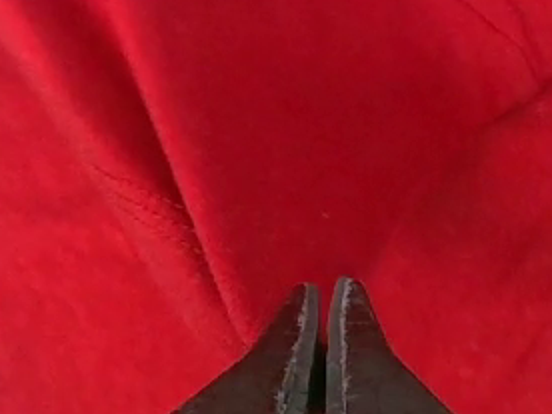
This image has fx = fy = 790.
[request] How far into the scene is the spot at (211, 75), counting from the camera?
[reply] Around 26.2cm.
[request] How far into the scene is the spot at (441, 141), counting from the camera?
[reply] Around 25.9cm.
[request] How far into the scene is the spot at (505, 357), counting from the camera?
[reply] Around 27.1cm.
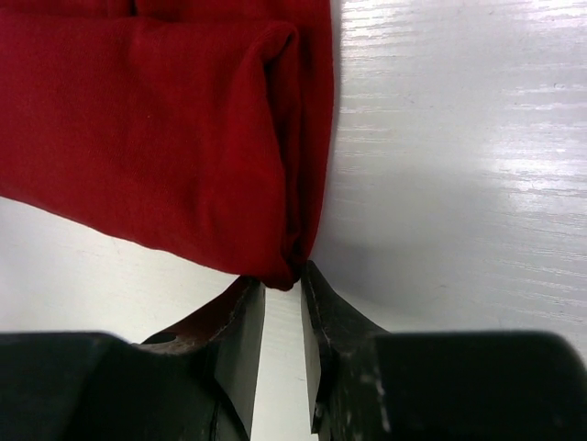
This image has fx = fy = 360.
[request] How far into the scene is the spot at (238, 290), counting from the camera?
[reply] Around 11.0cm.
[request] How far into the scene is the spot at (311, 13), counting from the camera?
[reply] Around 11.3cm.
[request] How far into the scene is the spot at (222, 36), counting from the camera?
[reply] Around 12.2cm.
